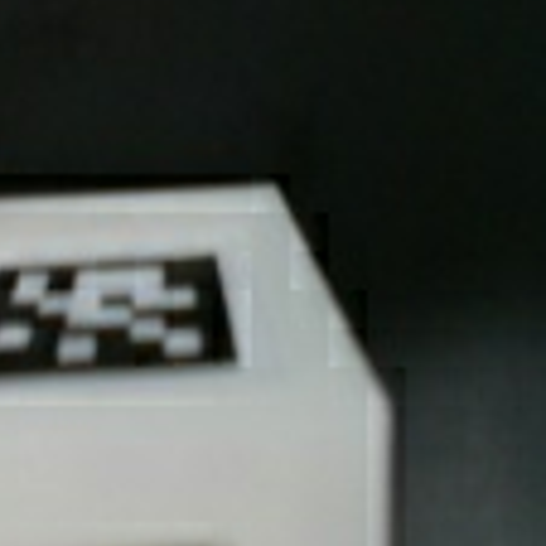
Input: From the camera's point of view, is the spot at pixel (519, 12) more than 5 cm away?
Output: yes
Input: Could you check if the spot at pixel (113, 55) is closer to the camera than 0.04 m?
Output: no
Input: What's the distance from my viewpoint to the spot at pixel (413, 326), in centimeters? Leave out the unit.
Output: 9.5
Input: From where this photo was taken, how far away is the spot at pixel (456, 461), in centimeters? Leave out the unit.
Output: 9.8
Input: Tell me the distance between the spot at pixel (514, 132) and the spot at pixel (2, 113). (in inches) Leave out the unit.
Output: 2.3
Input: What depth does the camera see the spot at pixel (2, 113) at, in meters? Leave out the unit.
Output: 0.086
